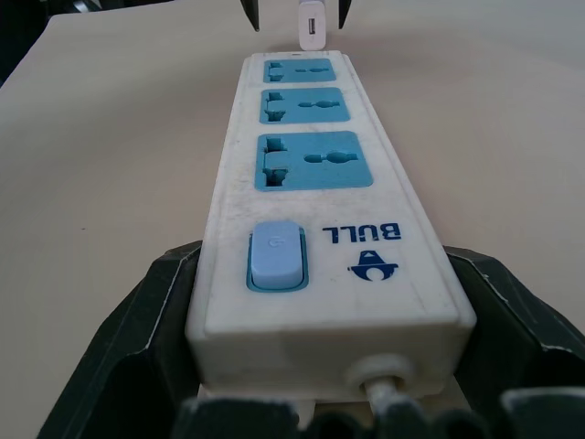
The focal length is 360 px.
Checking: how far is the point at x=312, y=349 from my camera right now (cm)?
6.8
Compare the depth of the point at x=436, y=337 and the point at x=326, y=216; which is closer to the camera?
point at x=436, y=337
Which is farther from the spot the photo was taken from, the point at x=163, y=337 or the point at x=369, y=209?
point at x=369, y=209
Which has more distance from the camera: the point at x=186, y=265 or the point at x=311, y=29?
point at x=311, y=29
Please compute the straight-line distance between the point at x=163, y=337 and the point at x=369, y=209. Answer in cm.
5.5
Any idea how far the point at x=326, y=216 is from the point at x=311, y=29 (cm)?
23.5
